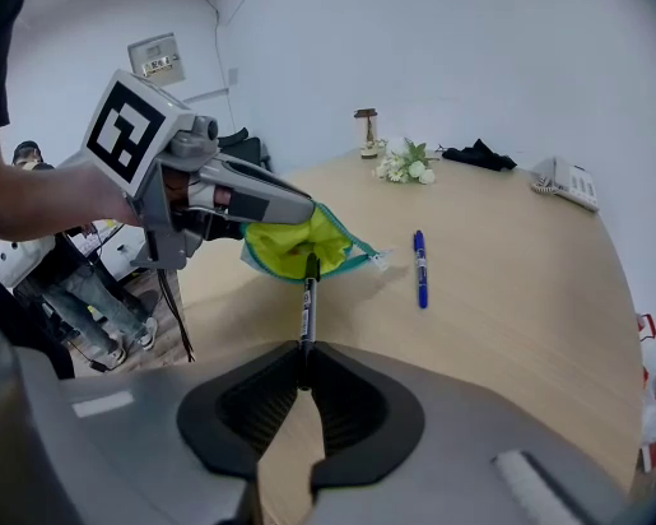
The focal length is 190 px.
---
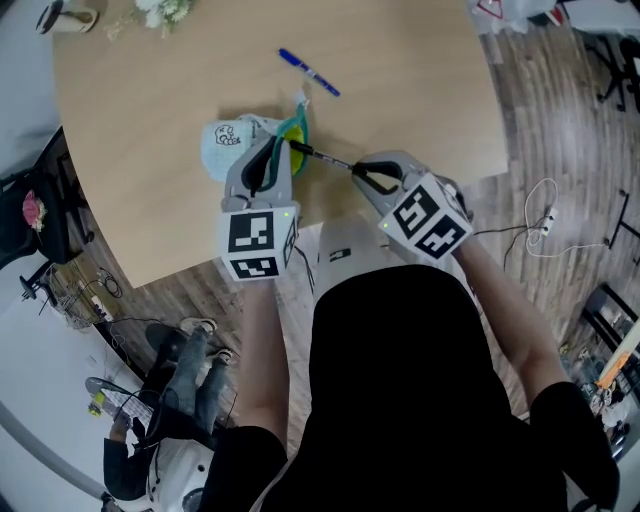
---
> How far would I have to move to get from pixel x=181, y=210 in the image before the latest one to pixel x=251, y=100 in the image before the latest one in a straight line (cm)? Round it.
About 196 centimeters.
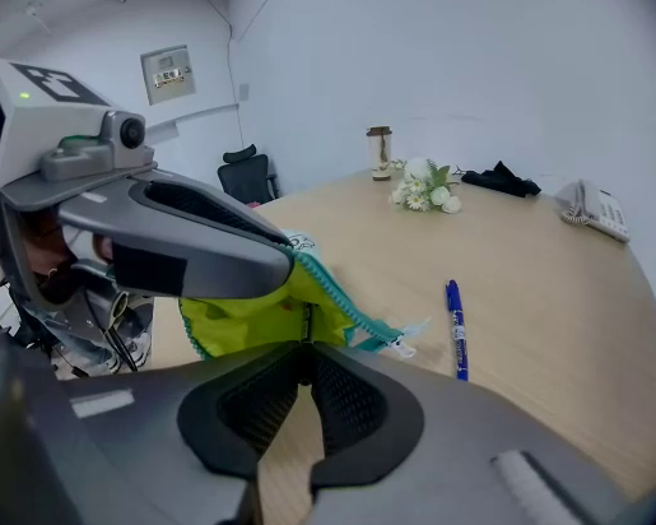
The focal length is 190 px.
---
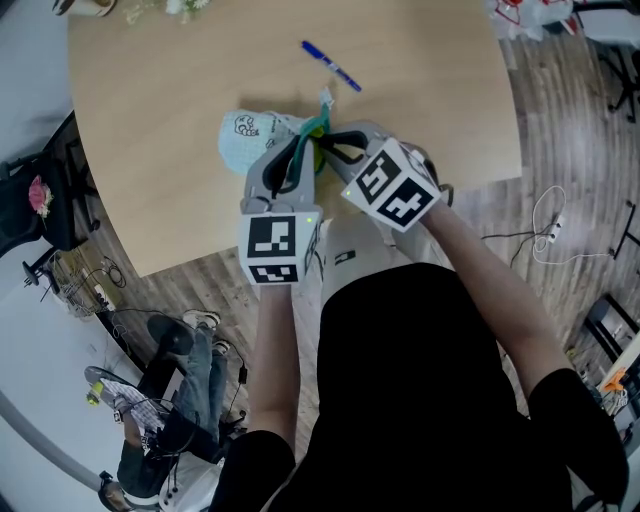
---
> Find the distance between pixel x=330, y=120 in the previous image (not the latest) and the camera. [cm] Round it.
About 95 centimeters.
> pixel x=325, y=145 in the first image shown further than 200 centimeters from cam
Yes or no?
No.
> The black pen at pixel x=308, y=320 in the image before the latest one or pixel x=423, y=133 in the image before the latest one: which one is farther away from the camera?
Pixel x=423, y=133 in the image before the latest one.
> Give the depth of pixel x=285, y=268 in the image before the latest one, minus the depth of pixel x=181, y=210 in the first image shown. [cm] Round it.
-4 centimeters.
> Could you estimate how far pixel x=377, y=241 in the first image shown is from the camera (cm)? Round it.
About 31 centimeters.
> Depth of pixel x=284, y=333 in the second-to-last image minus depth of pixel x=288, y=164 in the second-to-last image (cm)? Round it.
About -134 centimeters.
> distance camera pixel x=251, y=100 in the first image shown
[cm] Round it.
About 134 centimeters.
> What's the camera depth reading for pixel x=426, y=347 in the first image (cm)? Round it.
About 17 centimeters.
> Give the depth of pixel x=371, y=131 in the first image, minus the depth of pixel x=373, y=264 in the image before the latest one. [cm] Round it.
33 centimeters.
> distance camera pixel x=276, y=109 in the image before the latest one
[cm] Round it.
About 121 centimeters.
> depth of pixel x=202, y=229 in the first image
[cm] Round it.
About 16 centimeters.
